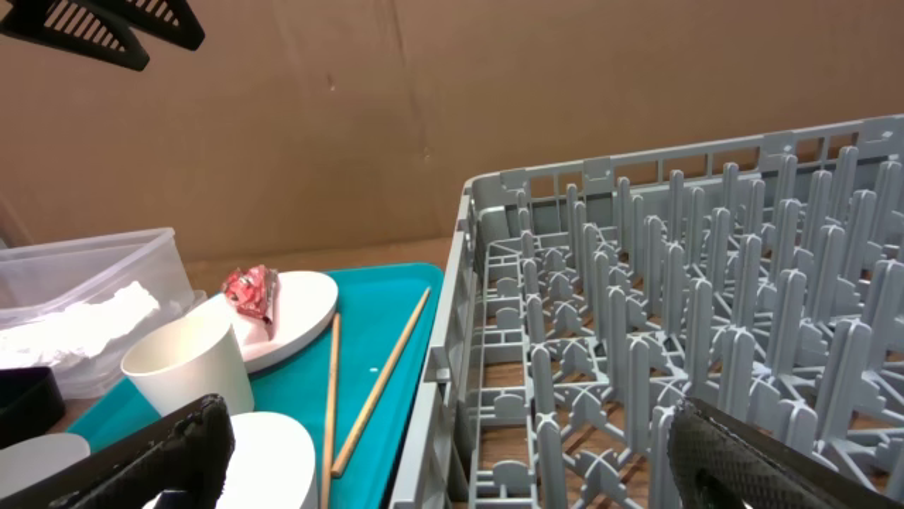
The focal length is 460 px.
<question>How far am I from the small white cup, measured at the fingertips? Tell me briefly.</question>
<answer>0.288 m away.</answer>
